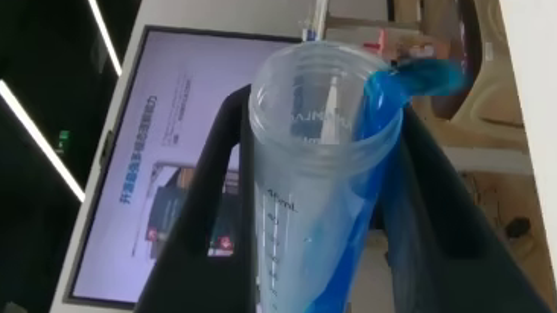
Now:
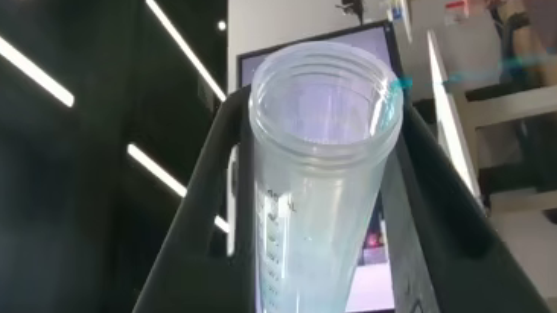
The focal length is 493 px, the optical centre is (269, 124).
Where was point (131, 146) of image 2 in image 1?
[1, 83]
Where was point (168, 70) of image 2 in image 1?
[66, 16]
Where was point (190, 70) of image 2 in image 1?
[90, 25]
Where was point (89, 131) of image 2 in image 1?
out of view
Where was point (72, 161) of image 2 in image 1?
out of view
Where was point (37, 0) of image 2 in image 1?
out of view
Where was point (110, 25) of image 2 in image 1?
out of view
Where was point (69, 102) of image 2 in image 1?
out of view
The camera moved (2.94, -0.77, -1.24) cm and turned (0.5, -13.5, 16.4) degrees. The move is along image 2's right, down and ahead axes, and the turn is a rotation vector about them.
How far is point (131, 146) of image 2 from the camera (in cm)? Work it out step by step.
Match in image 1: (1, 83)
Lens distortion: small
Corrected for the turn = (1, 83) rotated by (-0.5, 13.5, -16.4) degrees = (135, 146)
Parallax in x = 135 - 131 = 4 px, too small to triangulate
Estimated depth ≈ 503.8 cm
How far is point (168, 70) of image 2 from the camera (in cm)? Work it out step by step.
Match in image 1: (66, 16)
Lens distortion: small
Corrected for the turn = (66, 16) rotated by (-0.5, 13.5, -16.4) degrees = (171, 69)
Parallax in x = 171 - 168 = 3 px, too small to triangulate
Estimated depth ≈ 566.6 cm
